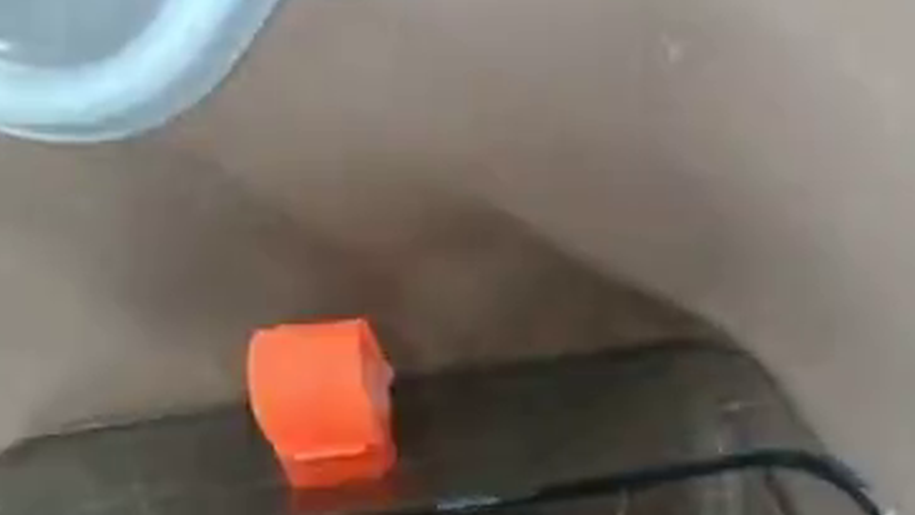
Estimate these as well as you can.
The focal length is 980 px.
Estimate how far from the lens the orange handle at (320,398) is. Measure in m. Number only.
0.120
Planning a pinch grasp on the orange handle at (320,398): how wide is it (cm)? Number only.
1.8
